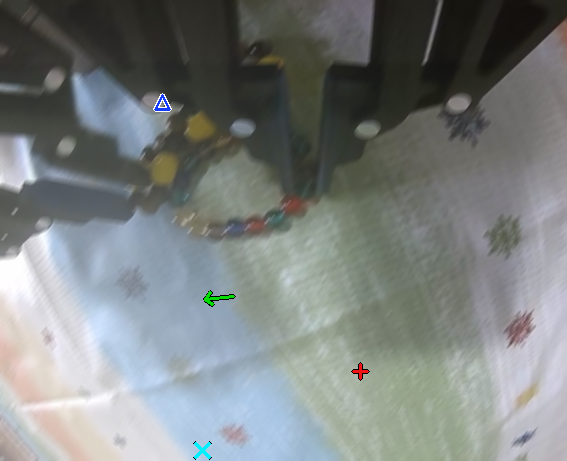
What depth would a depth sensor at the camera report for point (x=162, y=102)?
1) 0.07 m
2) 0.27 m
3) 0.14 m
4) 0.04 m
1) 0.07 m
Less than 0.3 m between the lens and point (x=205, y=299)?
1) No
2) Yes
2) Yes
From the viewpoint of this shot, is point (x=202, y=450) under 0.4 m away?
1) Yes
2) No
1) Yes
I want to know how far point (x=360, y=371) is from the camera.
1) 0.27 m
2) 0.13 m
2) 0.13 m
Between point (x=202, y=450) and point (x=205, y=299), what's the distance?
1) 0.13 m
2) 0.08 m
1) 0.13 m
